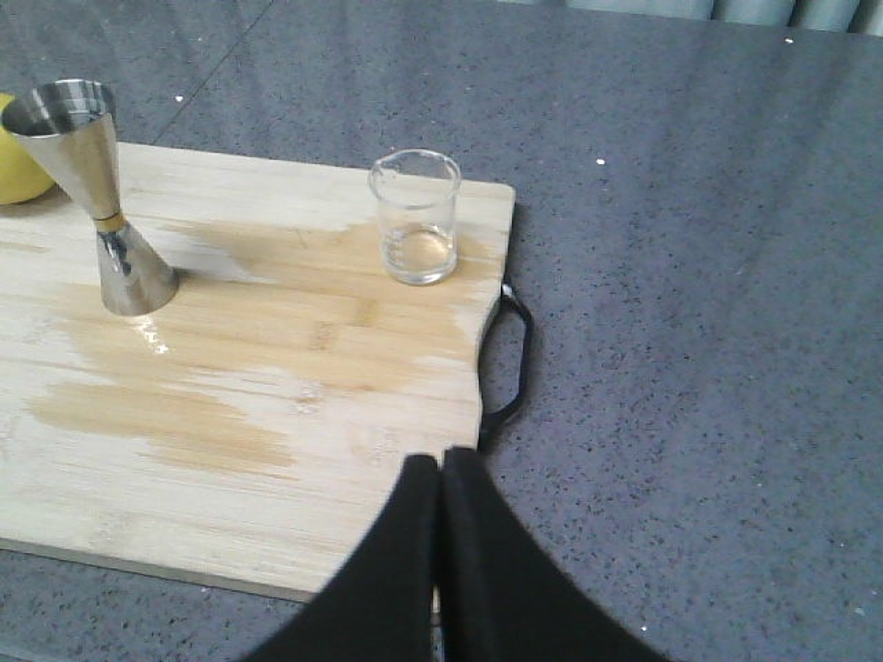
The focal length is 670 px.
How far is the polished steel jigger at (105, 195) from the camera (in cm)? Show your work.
Physical size ≈ 12.2 cm
Edge pixels: (41, 85), (168, 302)
Size in pixels = sqrt((168 - 41)^2 + (302 - 85)^2) = 251 px
Distance = focal length * physical size / size in pixels = 670 * 12.2 / 251 = 32.6 cm
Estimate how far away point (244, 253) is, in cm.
40.2
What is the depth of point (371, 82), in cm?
56.5
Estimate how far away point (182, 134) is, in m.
0.51
